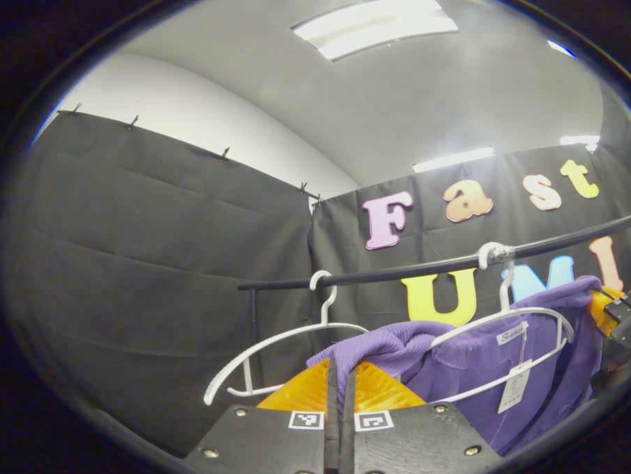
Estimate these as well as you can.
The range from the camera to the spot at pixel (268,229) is 127.6 cm.
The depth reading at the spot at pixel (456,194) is 93.1 cm.
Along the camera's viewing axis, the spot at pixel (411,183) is 115.9 cm out.
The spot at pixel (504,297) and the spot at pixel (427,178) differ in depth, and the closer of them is the spot at pixel (504,297).
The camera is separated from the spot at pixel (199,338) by 77.2 cm.
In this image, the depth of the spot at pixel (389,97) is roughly 172.4 cm.
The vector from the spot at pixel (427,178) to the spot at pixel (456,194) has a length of 22.5 cm.
